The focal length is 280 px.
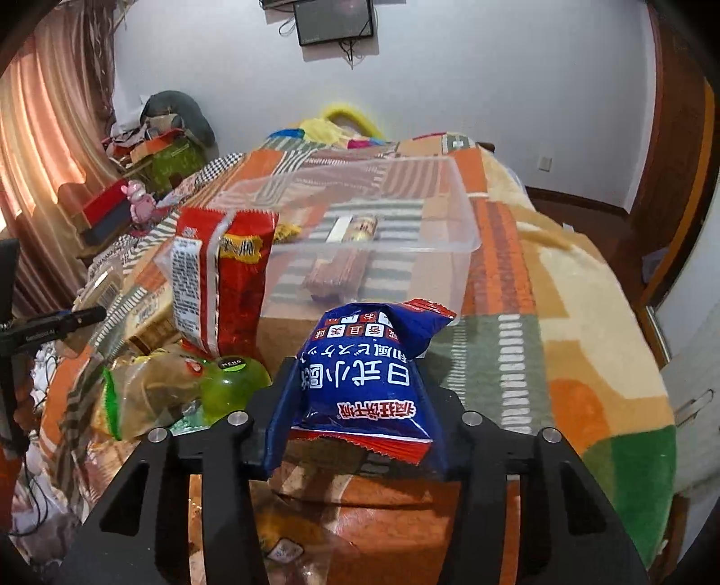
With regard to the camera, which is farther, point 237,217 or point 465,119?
point 465,119

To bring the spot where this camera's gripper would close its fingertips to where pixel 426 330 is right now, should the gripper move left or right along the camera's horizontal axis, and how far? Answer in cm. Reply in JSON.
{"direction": "right", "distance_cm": 3.5}

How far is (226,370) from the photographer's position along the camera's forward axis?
13.8 cm

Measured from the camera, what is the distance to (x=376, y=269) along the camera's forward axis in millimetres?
165

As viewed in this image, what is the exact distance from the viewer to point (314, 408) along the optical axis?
100mm

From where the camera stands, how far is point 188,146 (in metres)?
1.348

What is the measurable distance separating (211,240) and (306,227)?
0.605 ft

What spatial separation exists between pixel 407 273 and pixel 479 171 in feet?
1.557

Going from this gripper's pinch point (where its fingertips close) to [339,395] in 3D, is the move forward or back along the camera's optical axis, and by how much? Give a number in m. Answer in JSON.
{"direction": "back", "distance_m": 0.032}

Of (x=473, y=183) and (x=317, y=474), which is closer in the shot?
(x=317, y=474)

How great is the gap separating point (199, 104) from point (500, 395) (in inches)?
80.32

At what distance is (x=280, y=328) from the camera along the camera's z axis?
213 mm

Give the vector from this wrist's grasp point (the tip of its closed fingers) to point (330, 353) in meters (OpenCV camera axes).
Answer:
(-0.010, -0.015, -0.021)

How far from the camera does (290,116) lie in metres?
1.350

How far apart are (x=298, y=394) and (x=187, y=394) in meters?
0.109

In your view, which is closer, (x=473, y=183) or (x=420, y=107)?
(x=473, y=183)

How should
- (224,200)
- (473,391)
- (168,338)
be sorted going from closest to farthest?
(473,391) < (168,338) < (224,200)

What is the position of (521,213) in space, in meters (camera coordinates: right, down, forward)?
(0.189, -0.095, 0.259)

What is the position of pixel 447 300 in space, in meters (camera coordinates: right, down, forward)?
(0.062, 0.001, 0.173)

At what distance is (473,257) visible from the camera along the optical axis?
22.4cm

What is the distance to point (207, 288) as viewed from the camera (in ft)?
0.522

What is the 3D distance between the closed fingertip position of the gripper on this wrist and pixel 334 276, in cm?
7.0

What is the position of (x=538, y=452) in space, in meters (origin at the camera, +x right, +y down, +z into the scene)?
(0.052, 0.043, 0.056)

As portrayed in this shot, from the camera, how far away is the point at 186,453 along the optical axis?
62mm

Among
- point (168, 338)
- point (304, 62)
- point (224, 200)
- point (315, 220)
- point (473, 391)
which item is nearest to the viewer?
point (473, 391)

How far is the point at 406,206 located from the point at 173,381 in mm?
294

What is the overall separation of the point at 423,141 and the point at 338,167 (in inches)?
19.59
